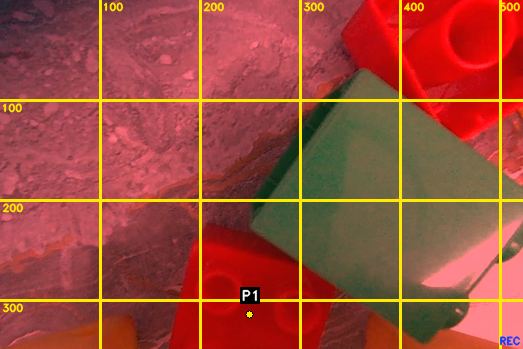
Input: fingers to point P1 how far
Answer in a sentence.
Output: The gap from the gripper tips to point P1 is around 0.9 inches.
